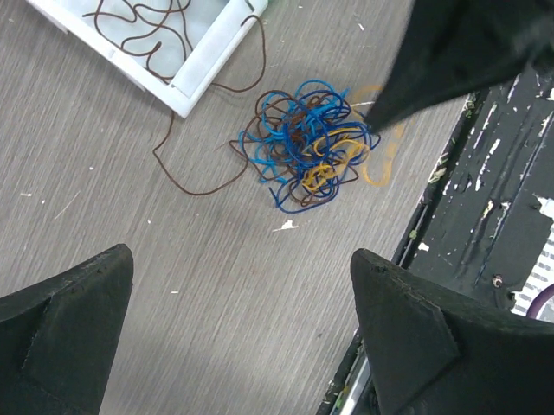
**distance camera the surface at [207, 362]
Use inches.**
About 13.5 in.

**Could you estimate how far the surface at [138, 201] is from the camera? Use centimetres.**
About 33.6 cm.

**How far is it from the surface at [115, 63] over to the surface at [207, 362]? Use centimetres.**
About 26.7 cm.

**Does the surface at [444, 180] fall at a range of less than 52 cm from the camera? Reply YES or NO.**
YES.

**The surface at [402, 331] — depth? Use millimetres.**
About 103 mm.

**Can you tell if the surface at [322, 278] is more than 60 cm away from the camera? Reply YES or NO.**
NO.

